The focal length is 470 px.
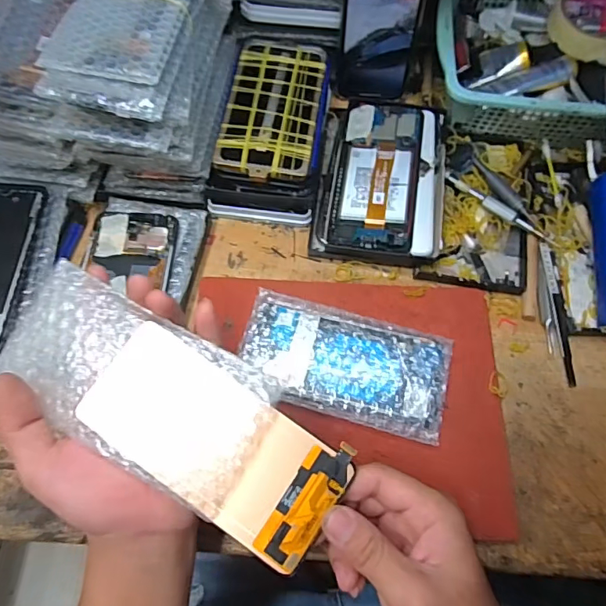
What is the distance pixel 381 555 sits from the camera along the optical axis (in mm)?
253

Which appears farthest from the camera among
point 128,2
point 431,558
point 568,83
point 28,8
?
point 568,83

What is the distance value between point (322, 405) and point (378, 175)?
0.210 m

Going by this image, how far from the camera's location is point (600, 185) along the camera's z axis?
0.403 meters

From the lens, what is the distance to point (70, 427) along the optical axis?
0.273m

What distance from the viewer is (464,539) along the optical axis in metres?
0.262

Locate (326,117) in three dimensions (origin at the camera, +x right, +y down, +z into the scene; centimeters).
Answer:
(2.4, -19.0, 48.4)

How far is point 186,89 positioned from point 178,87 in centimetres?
1.3

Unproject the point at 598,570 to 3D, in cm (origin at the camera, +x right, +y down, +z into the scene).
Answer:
(20.4, 18.5, 32.7)

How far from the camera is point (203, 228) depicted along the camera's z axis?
16.80 inches

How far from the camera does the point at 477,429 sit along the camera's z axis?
0.364 m

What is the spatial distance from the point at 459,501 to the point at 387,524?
82 millimetres

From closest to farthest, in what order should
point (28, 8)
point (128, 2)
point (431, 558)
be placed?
point (431, 558), point (128, 2), point (28, 8)

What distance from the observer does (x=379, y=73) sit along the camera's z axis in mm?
481

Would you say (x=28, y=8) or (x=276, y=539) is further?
(x=28, y=8)

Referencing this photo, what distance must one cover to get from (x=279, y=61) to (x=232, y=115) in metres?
0.081

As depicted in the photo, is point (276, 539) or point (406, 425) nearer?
point (276, 539)

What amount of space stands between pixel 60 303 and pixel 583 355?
15.73 inches

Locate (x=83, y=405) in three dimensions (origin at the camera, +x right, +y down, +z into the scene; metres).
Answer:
(-0.127, 0.059, 0.275)

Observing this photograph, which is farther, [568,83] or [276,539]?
[568,83]

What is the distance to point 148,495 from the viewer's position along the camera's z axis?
26.5cm

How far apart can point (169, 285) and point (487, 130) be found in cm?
34.1

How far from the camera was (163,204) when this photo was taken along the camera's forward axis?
43.9cm
